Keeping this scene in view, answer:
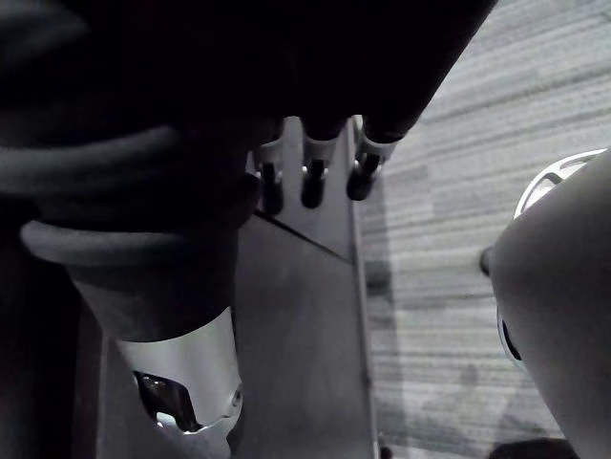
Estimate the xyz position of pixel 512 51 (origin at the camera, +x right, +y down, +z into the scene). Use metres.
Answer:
(0.403, -0.354, 0.536)

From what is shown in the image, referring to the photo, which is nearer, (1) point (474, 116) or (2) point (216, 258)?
(2) point (216, 258)

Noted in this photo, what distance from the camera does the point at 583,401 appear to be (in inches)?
4.87

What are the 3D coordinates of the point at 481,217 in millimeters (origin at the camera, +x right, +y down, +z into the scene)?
(330, -41, 517)

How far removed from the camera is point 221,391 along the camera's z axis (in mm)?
83

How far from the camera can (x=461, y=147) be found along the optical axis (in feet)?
1.81

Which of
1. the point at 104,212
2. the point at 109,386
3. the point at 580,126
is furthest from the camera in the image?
the point at 580,126

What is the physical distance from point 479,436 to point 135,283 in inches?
24.06

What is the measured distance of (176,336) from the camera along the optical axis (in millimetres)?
70

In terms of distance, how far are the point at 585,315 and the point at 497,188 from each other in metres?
0.48

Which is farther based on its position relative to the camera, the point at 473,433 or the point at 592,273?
the point at 473,433

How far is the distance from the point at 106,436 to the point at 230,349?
0.07 metres

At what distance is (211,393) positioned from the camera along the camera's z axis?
80mm

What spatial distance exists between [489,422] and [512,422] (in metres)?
0.03

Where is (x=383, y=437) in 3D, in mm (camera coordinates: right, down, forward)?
(160, 367, 537)

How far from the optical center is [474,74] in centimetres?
56.2

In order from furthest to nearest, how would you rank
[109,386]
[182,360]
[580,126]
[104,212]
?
1. [580,126]
2. [109,386]
3. [182,360]
4. [104,212]

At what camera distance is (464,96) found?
0.56 meters

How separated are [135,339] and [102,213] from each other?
0.109ft

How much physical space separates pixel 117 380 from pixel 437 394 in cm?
55.0

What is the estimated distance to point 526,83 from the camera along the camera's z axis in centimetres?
51.7

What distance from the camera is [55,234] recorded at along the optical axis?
0.05 meters
